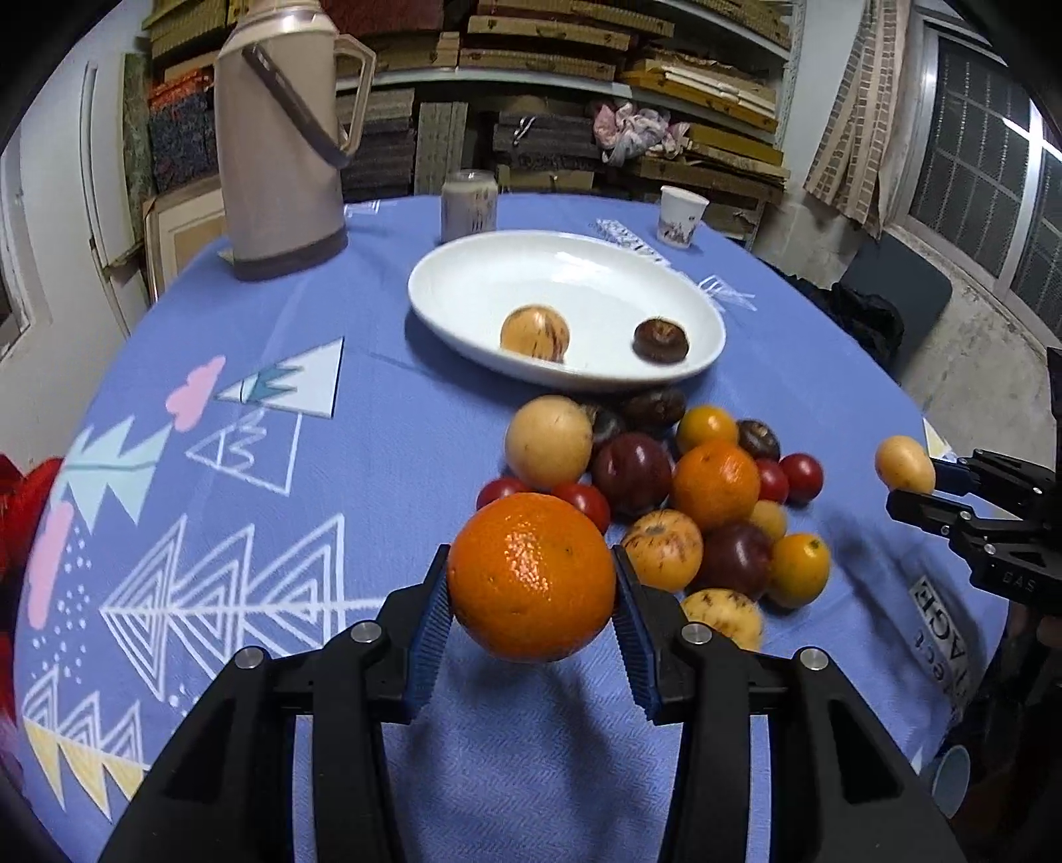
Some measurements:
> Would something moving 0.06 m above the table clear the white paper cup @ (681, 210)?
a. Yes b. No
b. No
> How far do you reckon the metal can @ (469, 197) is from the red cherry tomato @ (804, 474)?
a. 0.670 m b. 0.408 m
b. 0.408 m
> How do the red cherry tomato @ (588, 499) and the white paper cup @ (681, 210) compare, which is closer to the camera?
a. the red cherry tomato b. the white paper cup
a. the red cherry tomato
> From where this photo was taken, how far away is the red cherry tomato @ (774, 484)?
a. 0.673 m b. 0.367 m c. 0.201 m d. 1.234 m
c. 0.201 m
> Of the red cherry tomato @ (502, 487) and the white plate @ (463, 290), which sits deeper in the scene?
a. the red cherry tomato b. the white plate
b. the white plate
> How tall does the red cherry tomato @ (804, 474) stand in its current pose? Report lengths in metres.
0.025 m
